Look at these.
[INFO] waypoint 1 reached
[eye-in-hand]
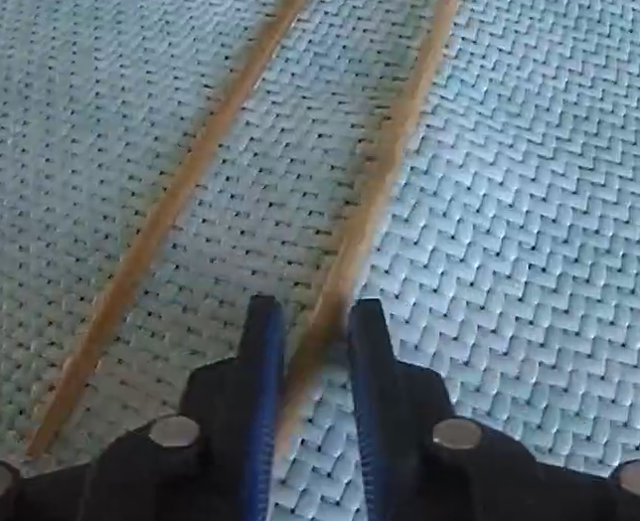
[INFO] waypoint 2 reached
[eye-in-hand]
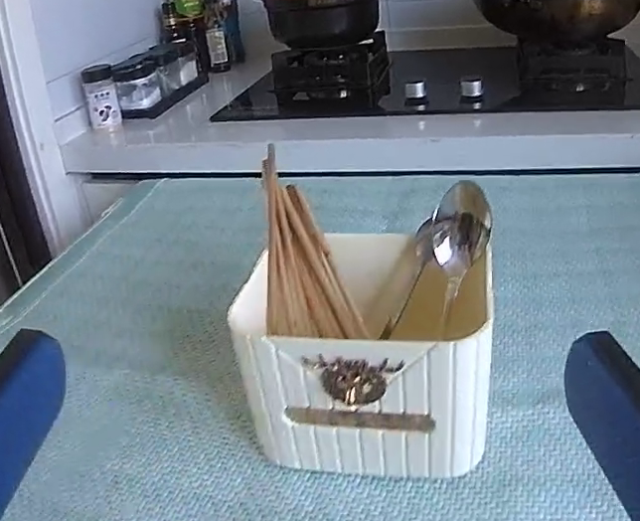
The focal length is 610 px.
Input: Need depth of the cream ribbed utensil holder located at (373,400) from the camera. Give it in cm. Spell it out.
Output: Thirty-six centimetres
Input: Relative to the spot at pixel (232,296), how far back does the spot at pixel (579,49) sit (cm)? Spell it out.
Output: Twenty-six centimetres
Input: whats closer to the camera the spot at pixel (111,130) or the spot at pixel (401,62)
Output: The spot at pixel (111,130)
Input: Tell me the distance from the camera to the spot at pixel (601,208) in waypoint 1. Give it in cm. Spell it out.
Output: Fourteen centimetres
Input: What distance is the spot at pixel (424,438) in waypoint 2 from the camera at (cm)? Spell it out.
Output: Thirty-seven centimetres
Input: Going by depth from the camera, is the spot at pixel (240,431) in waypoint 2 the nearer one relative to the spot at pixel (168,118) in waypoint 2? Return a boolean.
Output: True
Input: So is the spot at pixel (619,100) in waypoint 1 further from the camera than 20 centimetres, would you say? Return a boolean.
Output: False
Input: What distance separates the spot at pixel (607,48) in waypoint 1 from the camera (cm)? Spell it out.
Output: Seventeen centimetres
